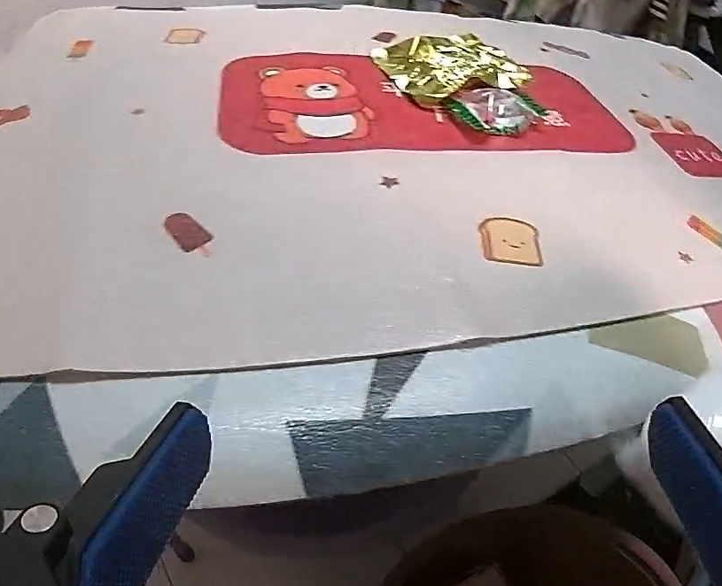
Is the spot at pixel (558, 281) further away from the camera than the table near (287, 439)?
yep
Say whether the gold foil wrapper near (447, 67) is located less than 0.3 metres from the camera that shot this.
nope
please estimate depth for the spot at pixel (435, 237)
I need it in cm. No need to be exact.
34 centimetres
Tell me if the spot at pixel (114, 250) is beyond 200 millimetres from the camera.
yep
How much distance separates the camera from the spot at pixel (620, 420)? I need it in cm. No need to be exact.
27 centimetres
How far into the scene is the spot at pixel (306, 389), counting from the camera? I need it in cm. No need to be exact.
26 centimetres
